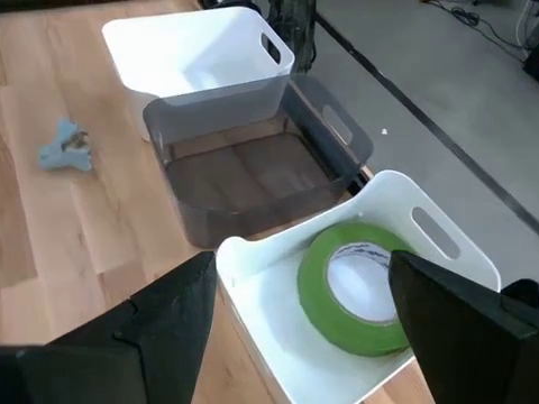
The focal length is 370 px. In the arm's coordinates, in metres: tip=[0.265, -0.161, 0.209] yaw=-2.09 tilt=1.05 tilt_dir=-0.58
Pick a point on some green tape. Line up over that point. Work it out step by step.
Green tape: pixel (371, 338)
Spot straight below the gripper: below the image
Error right in the image ~ 0.090 m
Error up in the image ~ 0.049 m
Image right, in the arm's axes = (cos(yaw), sin(yaw)) = (cos(-2.09), sin(-2.09)) = (-0.496, -0.868)
Image up, in the arm's axes = (-sin(yaw), cos(yaw)) = (0.868, -0.496)
Move = error right * image right + error up * image up = 0.090 * (-0.496, -0.868) + 0.049 * (0.868, -0.496) = (-0.002, -0.102) m
Goal = tip + move = (0.265, -0.161) + (-0.002, -0.102) = (0.263, -0.263) m
Length of the move = sqrt((-0.002)**2 + (-0.102)**2) = 0.102 m
Lined up to begin with (within 0.02 m)? 0.102 >= 0.02, so no
